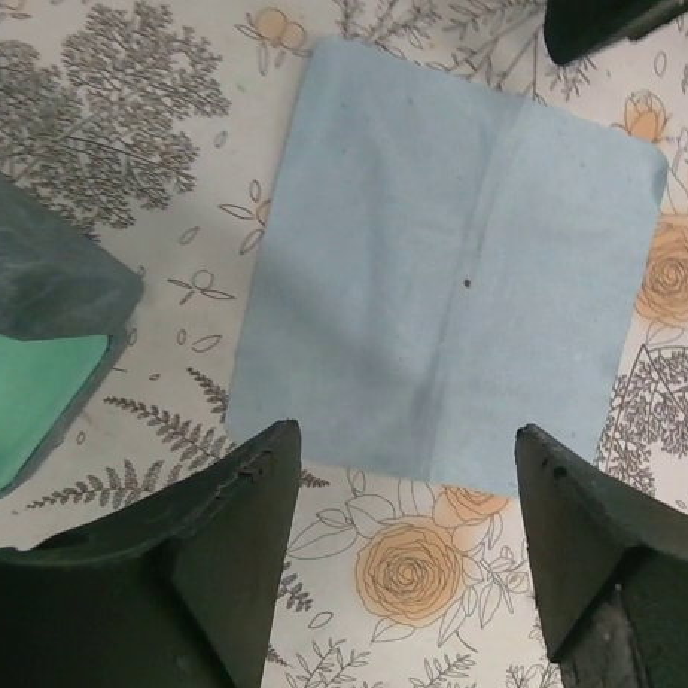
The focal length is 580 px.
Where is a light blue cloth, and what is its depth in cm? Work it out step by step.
Position in the image: (448, 268)
Endpoints: (396, 474), (494, 92)
Apparent size = sqrt((494 - 396)**2 + (474 - 92)**2) = 394 px
Real size ~ 13.8 cm
Depth = focal length * real size / apparent size = 580 * 13.8 / 394 = 20.3 cm
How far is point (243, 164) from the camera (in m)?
0.190
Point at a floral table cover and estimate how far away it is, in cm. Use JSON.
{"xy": [137, 115], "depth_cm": 18.4}
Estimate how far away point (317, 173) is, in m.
0.194
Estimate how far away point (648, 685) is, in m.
0.069
